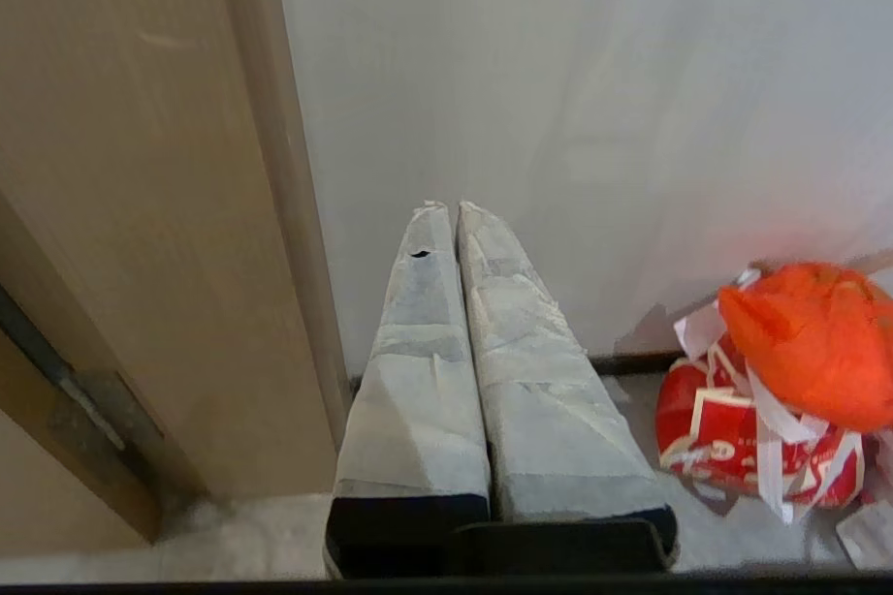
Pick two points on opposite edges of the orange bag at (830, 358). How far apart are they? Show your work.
Real size ≈ 19.4 cm
Opposite edges: (796, 263), (857, 430)
Size in pixels = sqrt((857 - 796)^2 + (430 - 263)^2) = 178 px
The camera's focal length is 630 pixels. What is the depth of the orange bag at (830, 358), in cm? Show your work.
Depth = focal length * real size / size in pixels = 630 * 19.4 / 178 = 68.7 cm
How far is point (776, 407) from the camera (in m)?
0.683
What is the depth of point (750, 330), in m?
0.686
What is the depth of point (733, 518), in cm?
83.1
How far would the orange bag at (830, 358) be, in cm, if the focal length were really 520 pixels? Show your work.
Depth = focal length * real size / size in pixels = 520 * 19.4 / 178 = 56.7 cm
